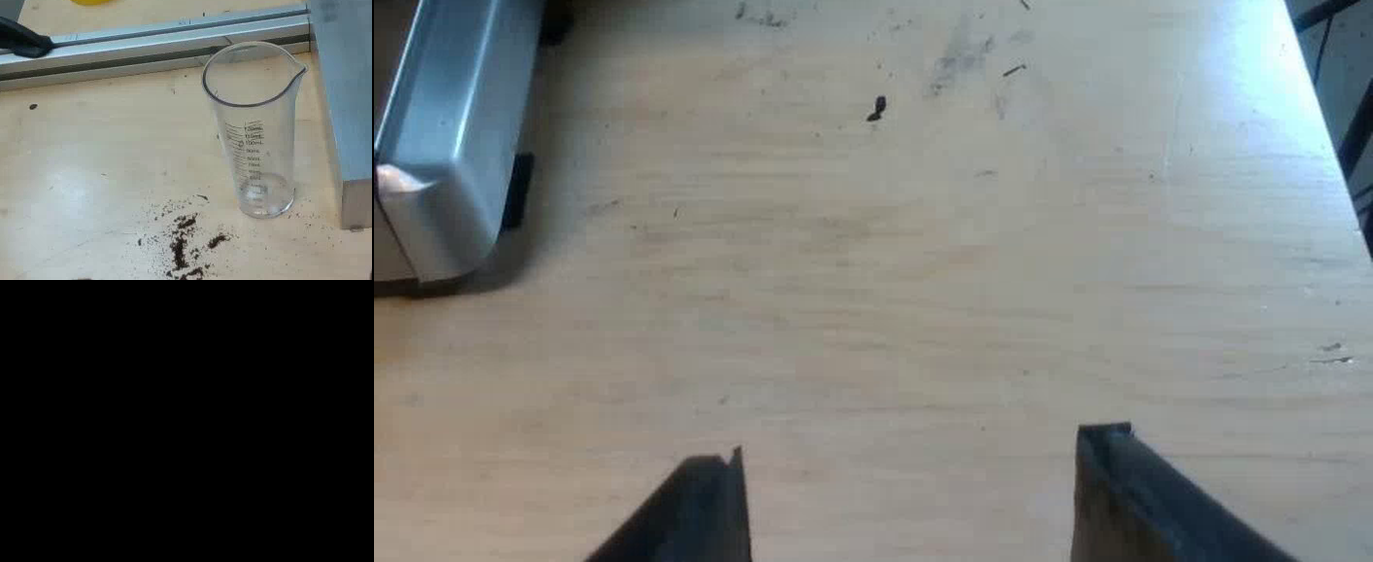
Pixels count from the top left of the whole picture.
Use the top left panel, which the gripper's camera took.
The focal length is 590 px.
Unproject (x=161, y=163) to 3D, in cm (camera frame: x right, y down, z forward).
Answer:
(-1.9, 1.8, 45.3)

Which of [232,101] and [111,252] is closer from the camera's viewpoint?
[232,101]

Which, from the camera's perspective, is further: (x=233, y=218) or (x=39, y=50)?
(x=39, y=50)

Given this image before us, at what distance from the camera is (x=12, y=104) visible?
0.535 m

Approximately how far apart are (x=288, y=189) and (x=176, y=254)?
0.286 feet

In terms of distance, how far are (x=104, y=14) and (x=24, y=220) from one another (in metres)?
0.250

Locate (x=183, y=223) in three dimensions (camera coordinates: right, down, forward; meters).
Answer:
(-0.002, 0.059, 0.410)

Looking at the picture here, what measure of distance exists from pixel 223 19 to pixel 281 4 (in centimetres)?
8.2

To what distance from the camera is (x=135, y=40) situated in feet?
1.700

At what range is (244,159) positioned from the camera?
35.3 cm

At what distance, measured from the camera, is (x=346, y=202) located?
1.179 feet

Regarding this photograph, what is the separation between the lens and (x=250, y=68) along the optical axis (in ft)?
1.159

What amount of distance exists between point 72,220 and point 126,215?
4.0 cm

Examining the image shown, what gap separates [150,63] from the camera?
1.717ft

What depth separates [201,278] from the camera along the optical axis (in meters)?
0.377

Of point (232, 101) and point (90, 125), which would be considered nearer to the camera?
point (232, 101)

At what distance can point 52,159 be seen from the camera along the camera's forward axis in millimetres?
478
